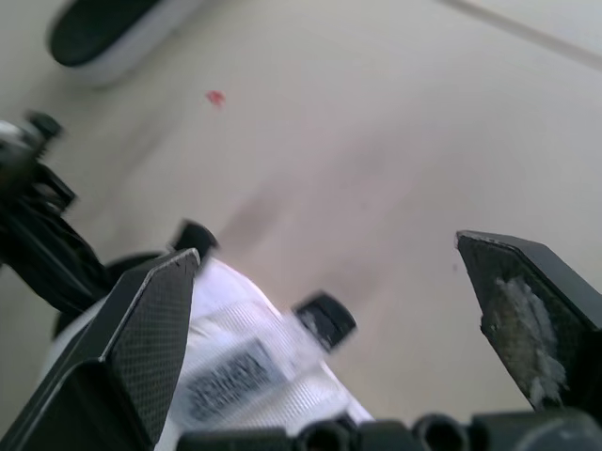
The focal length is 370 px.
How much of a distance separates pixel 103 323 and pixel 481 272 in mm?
83

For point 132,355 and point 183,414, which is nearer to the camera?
point 132,355

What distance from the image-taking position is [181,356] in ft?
0.28

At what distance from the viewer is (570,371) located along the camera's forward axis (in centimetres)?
6.3

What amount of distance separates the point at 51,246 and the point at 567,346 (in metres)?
0.20

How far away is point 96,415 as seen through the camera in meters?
0.06

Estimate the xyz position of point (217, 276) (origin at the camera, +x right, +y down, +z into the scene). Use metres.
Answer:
(-0.038, 0.023, 0.165)

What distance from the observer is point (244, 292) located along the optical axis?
0.16m

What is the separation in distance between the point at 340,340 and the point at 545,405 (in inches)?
3.25

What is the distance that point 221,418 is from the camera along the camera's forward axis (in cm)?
13.5

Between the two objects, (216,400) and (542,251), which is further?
(216,400)

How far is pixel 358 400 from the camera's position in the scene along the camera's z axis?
138mm

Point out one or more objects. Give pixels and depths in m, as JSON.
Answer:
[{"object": "strap label", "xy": [227, 377], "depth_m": 0.137}]

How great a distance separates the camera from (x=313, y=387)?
5.47 inches

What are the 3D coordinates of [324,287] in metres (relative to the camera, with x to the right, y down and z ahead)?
(0.009, 0.026, 0.160)

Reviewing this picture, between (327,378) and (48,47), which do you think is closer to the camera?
(327,378)

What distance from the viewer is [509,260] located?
7.7 centimetres
